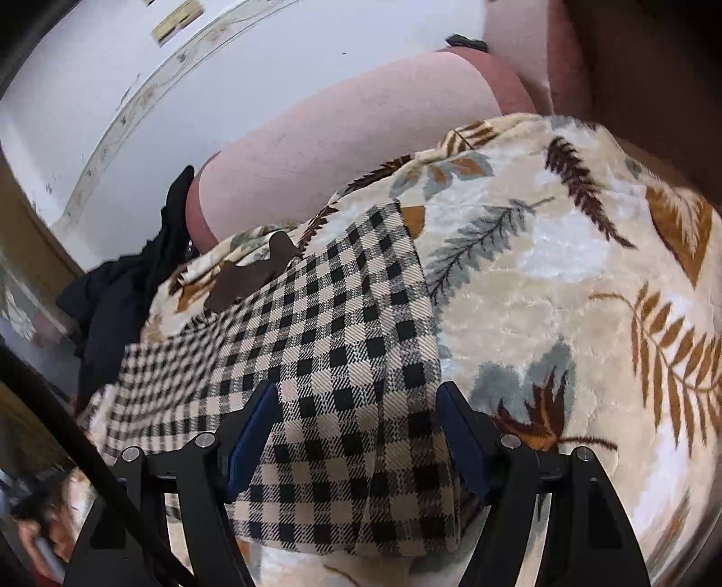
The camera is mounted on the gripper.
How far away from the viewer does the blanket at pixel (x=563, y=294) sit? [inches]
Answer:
6.7 inches
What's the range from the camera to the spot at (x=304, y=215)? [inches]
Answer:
20.0 inches
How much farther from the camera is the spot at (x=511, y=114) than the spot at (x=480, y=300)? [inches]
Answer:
5.2 inches
